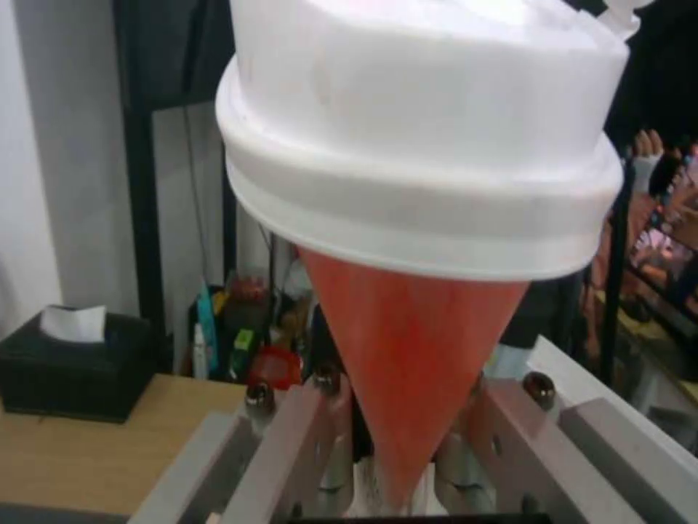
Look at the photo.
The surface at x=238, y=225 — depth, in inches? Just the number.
59.6
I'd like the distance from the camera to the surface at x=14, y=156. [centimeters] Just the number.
59.6
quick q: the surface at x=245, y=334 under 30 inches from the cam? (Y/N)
N
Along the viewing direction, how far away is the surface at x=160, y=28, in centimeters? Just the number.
57.0
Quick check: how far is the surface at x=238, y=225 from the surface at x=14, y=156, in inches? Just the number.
36.3
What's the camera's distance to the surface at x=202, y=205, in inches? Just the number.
45.3
